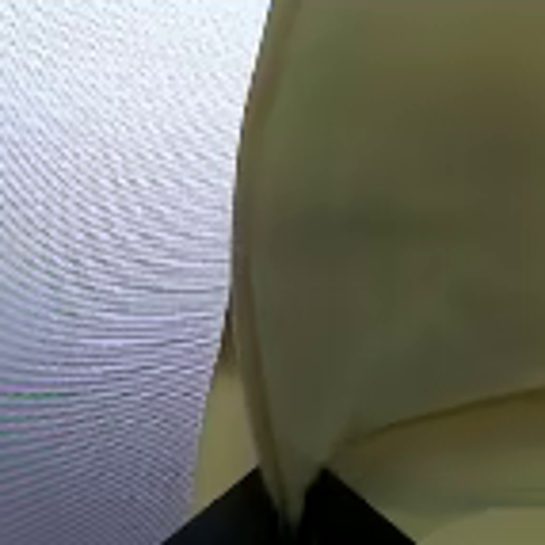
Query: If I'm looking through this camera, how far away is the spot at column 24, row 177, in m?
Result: I'd say 0.209 m.
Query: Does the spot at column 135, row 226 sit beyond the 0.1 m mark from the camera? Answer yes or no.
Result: yes
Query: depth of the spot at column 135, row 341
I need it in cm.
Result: Maybe 22.9 cm.
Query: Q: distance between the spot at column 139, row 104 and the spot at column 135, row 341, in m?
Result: Estimated: 0.059 m.
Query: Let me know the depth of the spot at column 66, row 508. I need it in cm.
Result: Roughly 24.6 cm from the viewpoint.
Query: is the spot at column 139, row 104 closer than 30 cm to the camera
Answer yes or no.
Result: yes
